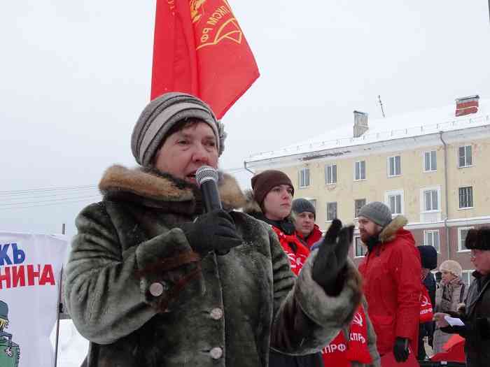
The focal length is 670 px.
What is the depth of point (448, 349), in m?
6.77
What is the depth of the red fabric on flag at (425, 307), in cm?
584.8
